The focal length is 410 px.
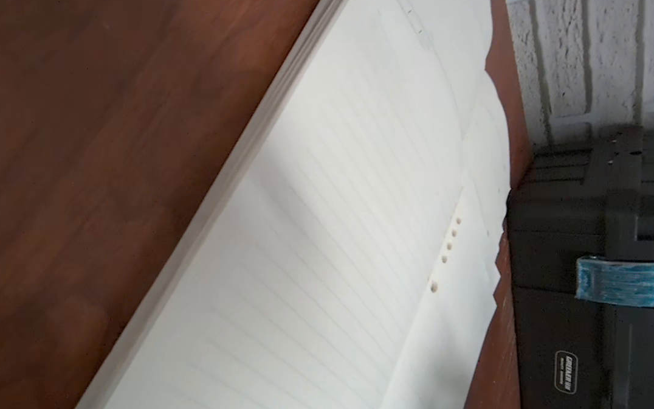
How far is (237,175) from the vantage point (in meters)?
0.145

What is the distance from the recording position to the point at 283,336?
16.3cm

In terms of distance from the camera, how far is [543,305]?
463mm

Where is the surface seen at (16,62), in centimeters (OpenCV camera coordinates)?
(-7.4, -3.2, 9.6)

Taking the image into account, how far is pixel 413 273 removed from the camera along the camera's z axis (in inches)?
9.77

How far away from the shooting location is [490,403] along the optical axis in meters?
0.426

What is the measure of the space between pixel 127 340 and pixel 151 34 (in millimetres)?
86

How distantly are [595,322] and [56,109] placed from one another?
50.0 centimetres

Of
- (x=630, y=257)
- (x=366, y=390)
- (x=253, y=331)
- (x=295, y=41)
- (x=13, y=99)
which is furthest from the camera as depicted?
(x=630, y=257)

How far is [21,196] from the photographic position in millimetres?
96

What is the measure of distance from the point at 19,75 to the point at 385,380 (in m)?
0.206

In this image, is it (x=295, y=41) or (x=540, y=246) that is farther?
(x=540, y=246)

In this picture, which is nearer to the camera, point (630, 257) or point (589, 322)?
point (630, 257)

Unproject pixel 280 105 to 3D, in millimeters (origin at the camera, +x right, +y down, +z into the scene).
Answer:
(-19, -35, 161)

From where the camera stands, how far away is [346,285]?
195 mm

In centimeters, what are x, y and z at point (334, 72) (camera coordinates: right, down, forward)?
(0.3, -5.4, 18.6)

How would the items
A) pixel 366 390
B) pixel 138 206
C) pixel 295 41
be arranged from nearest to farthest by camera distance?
1. pixel 138 206
2. pixel 295 41
3. pixel 366 390

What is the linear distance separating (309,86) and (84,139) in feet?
0.300

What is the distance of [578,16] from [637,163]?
157 millimetres

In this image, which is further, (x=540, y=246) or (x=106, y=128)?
(x=540, y=246)

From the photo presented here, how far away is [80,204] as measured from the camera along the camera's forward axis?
0.107 m

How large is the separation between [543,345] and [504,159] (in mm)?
229

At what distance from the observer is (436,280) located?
27.8cm
